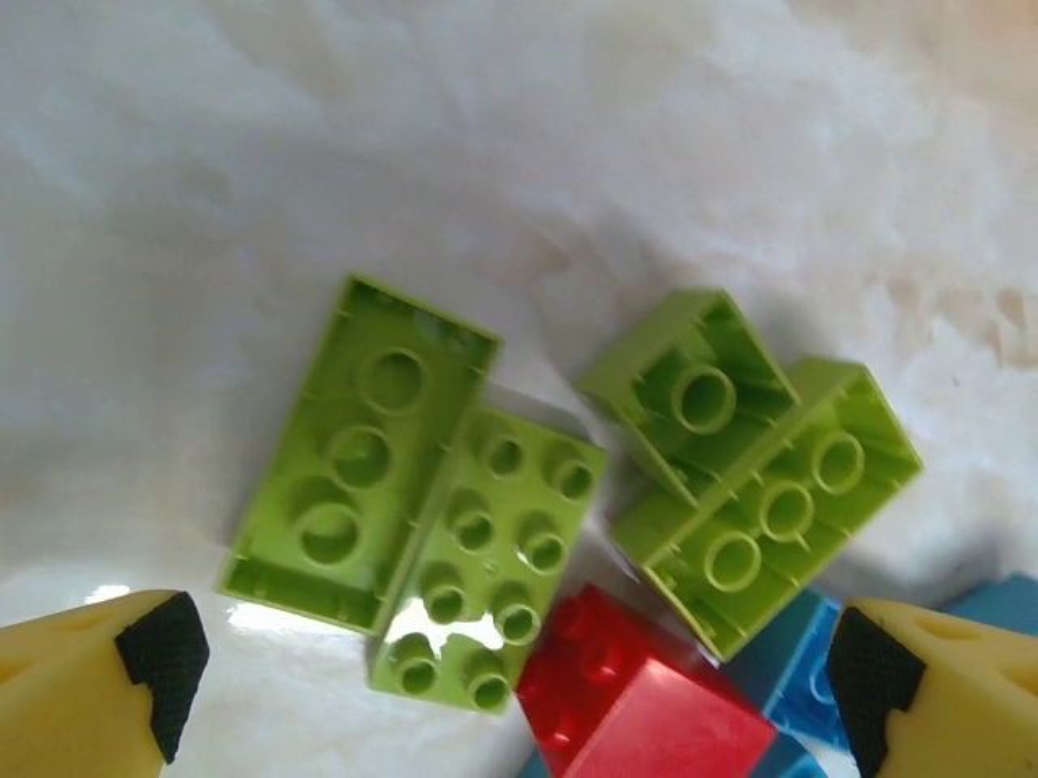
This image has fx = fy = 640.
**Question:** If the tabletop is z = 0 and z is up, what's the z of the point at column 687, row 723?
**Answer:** 3 cm.

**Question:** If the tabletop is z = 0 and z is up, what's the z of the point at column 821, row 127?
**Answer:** 0 cm.

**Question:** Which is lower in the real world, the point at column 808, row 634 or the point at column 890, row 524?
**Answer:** The point at column 890, row 524.

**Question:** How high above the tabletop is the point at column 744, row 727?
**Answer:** 3 cm.

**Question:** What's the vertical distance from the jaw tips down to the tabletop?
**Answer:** 5 cm.

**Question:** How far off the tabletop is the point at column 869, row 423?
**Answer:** 2 cm.

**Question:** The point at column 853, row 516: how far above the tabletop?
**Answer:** 2 cm.

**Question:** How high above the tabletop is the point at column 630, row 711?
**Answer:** 3 cm.

